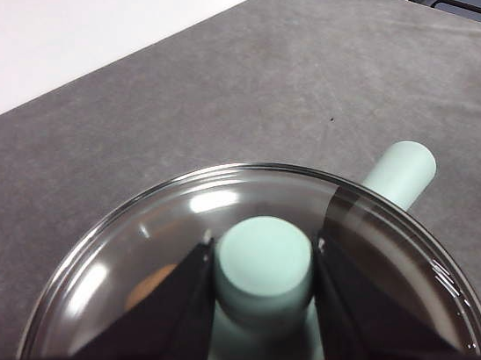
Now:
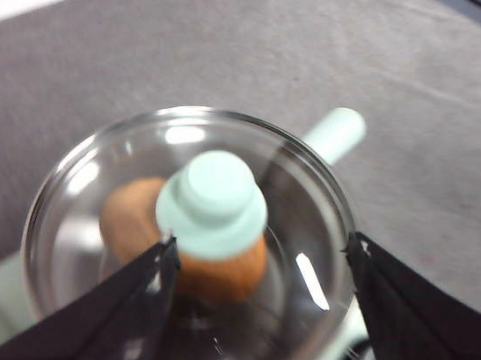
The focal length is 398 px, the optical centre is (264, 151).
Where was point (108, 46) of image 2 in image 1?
[131, 115]
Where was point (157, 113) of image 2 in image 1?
[179, 178]
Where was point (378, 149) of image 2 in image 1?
[442, 183]
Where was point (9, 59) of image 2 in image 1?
[30, 143]
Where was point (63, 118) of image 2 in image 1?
[88, 198]
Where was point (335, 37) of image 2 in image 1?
[366, 69]
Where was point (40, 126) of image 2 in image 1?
[63, 210]
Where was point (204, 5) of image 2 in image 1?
[224, 60]
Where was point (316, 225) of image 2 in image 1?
[401, 296]
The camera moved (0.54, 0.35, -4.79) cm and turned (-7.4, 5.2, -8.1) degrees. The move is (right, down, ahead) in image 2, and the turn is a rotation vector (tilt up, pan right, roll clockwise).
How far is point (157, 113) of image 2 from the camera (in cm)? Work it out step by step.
Same point in image 1: (179, 178)
Lens distortion: small
Without the rotation = (179, 178) rotated by (7.4, -5.2, 8.1) degrees = (141, 112)
Disparity in x = 141 − 157 = -16 px
Pixels from centre = 141 − 264 = -123 px
Depth = (focal length × move right − pixels from centre × move ahead) ÷ disparity = (398 × 0.54 − (-123) × (-4.79)) ÷ (-16) = (214.92 − 589.17) ÷ (-16) = -374.25 ÷ (-16) = 23.4 cm
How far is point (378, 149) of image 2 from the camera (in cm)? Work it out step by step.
Same point in image 1: (442, 183)
Lens distortion: small
Without the rotation = (442, 183) rotated by (7.4, -5.2, 8.1) degrees = (397, 153)
Disparity in x = 397 − 378 = 19 px
Pixels from centre = 397 − 264 = 133 px
Depth = (focal length × move right − pixels from centre × move ahead) ÷ disparity = (398 × 0.54 − 133 × (-4.79)) ÷ 19 = (214.92 − (-637.07)) ÷ 19 = 851.99 ÷ 19 = 44.8 cm
